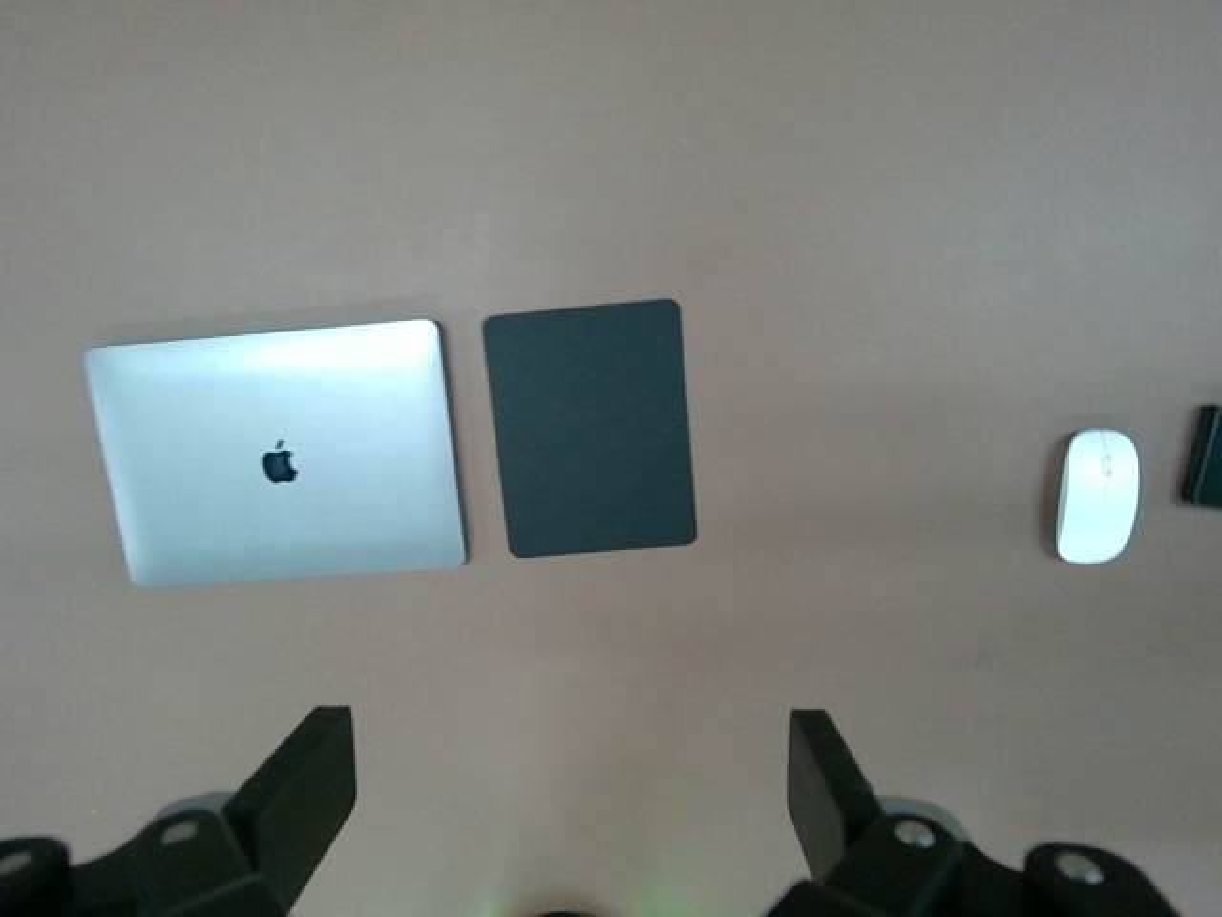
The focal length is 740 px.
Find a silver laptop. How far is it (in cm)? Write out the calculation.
Pixel: (287, 453)
Edge pixels: (107, 472), (451, 442)
Span in pixels = sqrt((451 - 107)**2 + (472 - 442)**2) = 345 px
Physical span ~ 30.5 cm
Distance = focal length * physical span / span in pixels = 740 * 30.5 / 345 = 65.4 cm
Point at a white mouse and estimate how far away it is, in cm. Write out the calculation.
Pixel: (1100, 478)
Edge pixels: (1092, 562), (1106, 431)
Span in pixels = sqrt((1106 - 1092)**2 + (562 - 431)**2) = 132 px
Physical span ~ 11.1 cm
Distance = focal length * physical span / span in pixels = 740 * 11.1 / 132 = 62.2 cm
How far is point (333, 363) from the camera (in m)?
0.610
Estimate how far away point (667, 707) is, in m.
0.670
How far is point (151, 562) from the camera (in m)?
0.651
